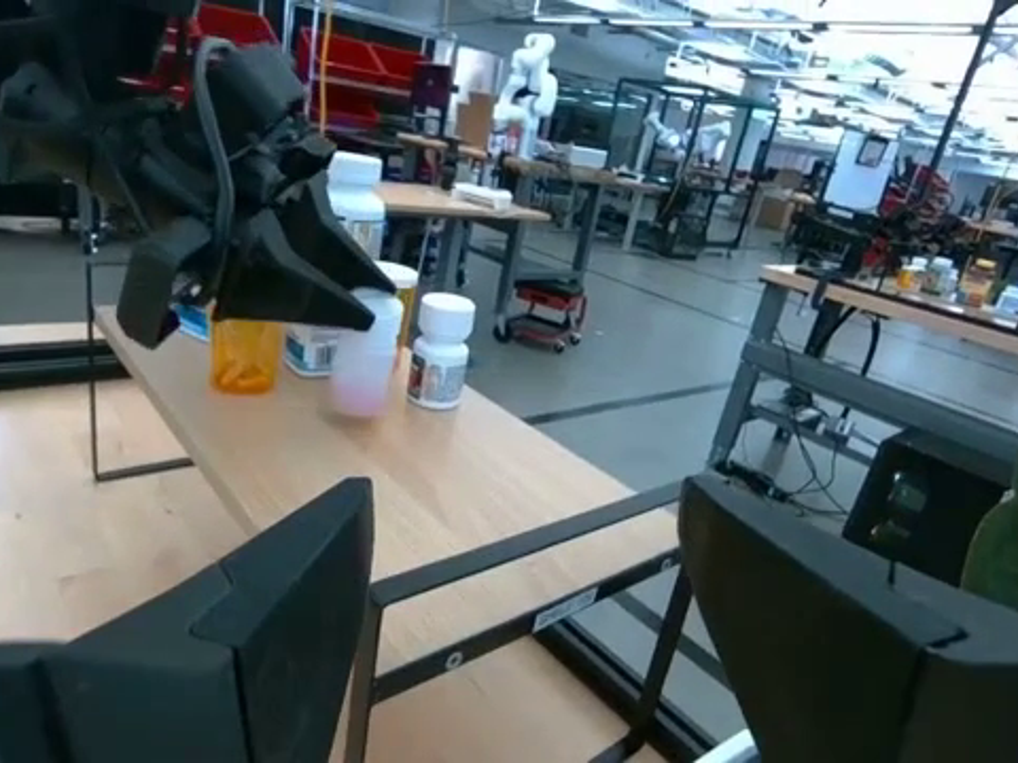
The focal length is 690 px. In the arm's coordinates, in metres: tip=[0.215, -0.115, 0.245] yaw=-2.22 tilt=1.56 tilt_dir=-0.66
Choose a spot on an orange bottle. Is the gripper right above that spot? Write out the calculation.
Orange bottle: pixel (247, 348)
Spot straight below the gripper: below the image
Gap right in the image: about -0.120 m
Gap up in the image: about 0.284 m
Image right, in the arm's axes = (cos(yaw), sin(yaw)) = (cos(-2.22), sin(-2.22)) = (-0.605, -0.797)
Image up, in the arm's axes = (-sin(yaw), cos(yaw)) = (0.797, -0.605)
Move = gap right * image right + gap up * image up = -0.120 * (-0.605, -0.797) + 0.284 * (0.797, -0.605) = (0.299, -0.076) m
Target = tip + move = (0.215, -0.115) + (0.299, -0.076) = (0.514, -0.191) m
Length of the move = sqrt(0.299^2 + (-0.076)^2) = 0.309 m
Lined up (within 0.02 m)? 0.309 >= 0.02, so no
